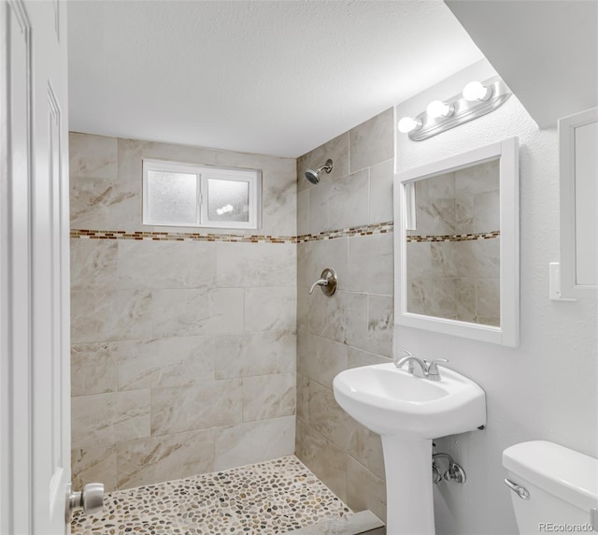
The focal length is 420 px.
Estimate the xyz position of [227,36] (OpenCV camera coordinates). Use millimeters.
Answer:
(-269, -871, 1563)

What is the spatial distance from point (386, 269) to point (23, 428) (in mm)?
1986

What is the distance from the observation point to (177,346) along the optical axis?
2.89m

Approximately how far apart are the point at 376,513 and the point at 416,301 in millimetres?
1247

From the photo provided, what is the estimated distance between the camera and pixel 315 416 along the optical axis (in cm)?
298

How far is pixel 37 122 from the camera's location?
552mm

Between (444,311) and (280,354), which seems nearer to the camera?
(444,311)

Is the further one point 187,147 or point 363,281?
point 187,147

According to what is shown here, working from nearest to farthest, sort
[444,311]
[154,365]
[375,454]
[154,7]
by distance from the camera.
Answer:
[154,7], [444,311], [375,454], [154,365]

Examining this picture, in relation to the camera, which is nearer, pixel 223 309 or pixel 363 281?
pixel 363 281

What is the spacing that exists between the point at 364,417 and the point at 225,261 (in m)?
1.67

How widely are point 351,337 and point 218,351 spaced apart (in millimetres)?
1026

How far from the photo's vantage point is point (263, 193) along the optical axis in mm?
3166

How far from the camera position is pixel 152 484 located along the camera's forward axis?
2828mm

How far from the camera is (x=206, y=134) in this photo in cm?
269

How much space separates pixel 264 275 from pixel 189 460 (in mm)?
1418

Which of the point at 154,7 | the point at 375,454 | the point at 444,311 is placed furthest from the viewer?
the point at 375,454

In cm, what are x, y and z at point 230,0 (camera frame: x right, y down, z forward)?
(-22, -87, 136)

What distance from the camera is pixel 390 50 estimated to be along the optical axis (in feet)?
5.45

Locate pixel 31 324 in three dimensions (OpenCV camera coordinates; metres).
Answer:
(-0.34, 0.07, 0.52)

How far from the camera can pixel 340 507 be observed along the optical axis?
8.53 ft

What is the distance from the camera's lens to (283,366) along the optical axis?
3217 mm

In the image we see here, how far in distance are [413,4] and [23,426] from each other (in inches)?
61.1
